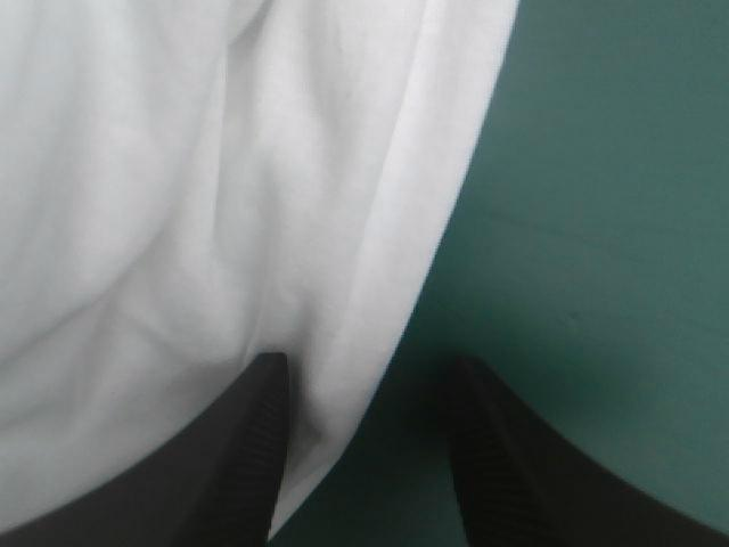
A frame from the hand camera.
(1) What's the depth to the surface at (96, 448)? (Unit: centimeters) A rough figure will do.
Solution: 12 cm
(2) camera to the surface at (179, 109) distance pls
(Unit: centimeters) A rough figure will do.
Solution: 11 cm
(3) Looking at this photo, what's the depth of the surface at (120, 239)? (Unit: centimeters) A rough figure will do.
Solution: 12 cm
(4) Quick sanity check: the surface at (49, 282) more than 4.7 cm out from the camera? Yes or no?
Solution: yes
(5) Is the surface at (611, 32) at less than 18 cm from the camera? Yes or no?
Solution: yes
